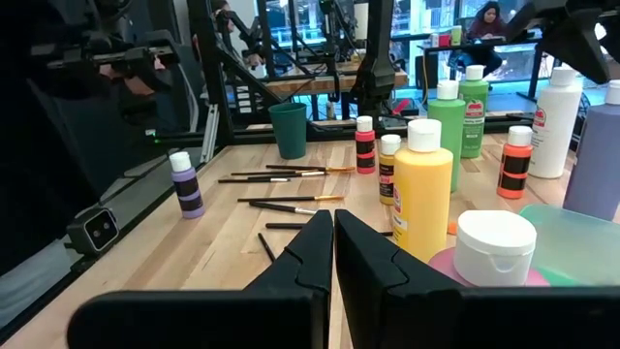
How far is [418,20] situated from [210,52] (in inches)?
144.95

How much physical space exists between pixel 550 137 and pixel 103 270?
0.64 meters

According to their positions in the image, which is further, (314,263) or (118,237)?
(118,237)

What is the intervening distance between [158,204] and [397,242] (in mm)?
414

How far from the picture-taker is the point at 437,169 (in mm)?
257

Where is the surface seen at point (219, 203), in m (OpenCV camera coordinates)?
(-0.147, 0.048, 0.520)

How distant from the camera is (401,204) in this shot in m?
0.28

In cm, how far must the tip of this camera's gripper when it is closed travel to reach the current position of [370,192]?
40.8

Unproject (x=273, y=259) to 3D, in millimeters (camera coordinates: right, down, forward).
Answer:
(-42, 101, 373)

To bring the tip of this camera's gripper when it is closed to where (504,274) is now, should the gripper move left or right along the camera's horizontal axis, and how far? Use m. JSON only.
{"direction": "right", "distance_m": 0.064}

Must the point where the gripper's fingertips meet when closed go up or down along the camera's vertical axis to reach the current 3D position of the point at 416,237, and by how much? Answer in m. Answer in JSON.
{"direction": "down", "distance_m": 0.040}

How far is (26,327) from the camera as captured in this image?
12.40 inches

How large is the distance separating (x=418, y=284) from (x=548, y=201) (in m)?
0.49

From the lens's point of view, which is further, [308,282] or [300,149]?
[300,149]

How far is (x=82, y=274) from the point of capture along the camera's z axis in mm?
381

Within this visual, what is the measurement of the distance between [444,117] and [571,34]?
0.15 metres

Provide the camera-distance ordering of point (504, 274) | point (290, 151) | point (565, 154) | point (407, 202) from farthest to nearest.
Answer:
point (290, 151) > point (565, 154) > point (407, 202) > point (504, 274)

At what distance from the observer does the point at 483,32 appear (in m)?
3.50

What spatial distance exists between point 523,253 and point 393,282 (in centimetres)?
8.4

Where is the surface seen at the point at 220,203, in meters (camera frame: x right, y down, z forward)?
(-0.146, 0.048, 0.520)

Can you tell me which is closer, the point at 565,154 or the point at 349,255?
the point at 349,255

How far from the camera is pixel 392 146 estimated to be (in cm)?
43.1

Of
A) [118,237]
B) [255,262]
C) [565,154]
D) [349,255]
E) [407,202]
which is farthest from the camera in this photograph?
[565,154]

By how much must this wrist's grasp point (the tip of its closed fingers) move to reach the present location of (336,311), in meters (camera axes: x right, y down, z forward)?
(0.016, 0.112, 0.188)

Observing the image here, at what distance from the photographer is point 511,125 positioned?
705 mm

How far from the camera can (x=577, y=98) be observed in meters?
0.44

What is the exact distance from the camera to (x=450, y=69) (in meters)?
3.75
